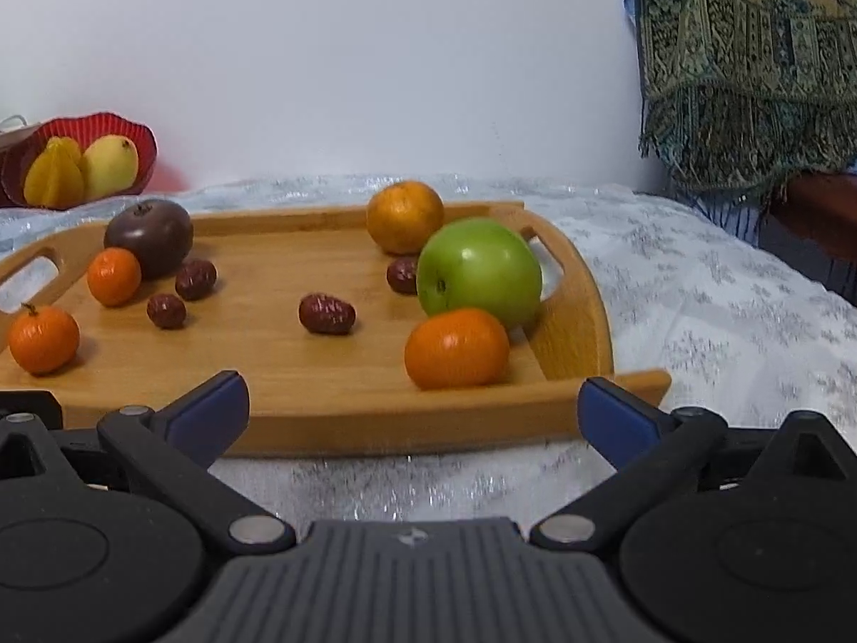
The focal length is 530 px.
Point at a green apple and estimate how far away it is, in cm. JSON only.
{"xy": [474, 262], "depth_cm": 23.1}
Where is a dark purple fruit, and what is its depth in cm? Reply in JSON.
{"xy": [323, 313], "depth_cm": 25.8}
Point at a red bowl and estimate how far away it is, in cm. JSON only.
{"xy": [93, 127], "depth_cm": 65.0}
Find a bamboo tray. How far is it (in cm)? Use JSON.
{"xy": [312, 417], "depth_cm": 18.0}
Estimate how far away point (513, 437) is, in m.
0.190
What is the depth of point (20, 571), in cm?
3.8
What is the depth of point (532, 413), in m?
0.186
